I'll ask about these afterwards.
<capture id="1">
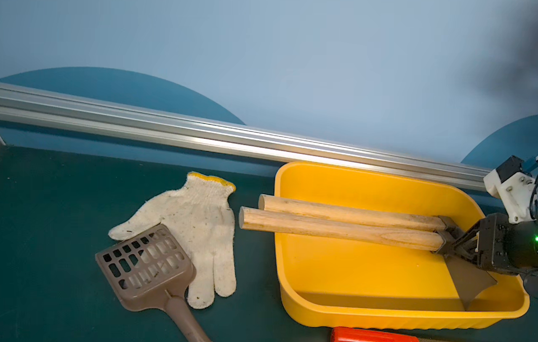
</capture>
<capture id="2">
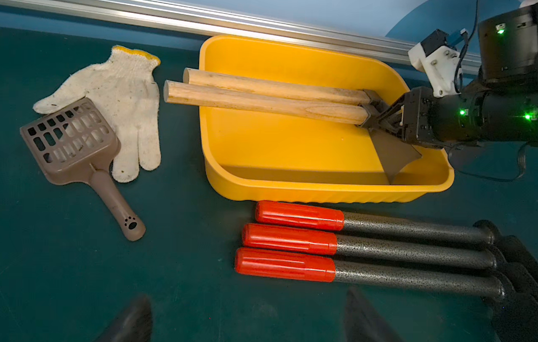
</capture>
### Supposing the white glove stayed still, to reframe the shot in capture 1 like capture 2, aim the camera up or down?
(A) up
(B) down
B

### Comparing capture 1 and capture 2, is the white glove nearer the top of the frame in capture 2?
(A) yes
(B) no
A

